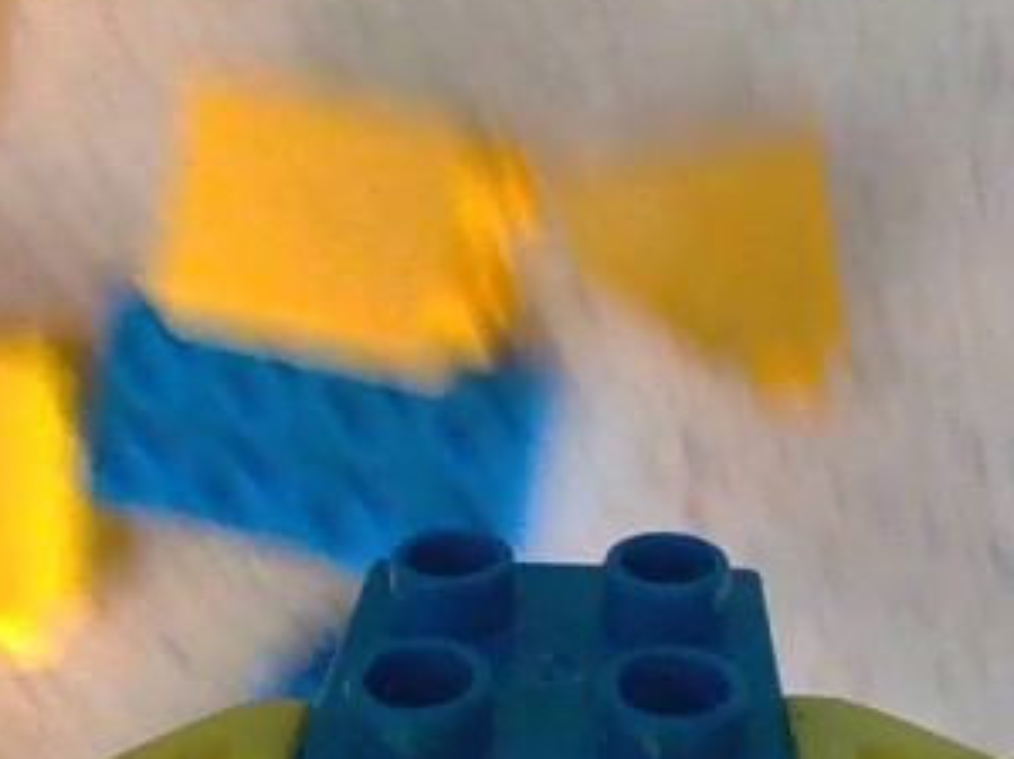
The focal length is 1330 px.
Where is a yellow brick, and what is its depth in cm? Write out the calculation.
Pixel: (340, 232)
Edge pixels: (169, 194), (514, 267)
Size in pixels = sqrt((514 - 169)^2 + (267 - 194)^2) = 353 px
Real size ≈ 4.7 cm
Depth = focal length * real size / size in pixels = 1330 * 4.7 / 353 = 17.7 cm
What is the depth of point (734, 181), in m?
0.158
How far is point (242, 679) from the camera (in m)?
0.209
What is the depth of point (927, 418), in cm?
18.7
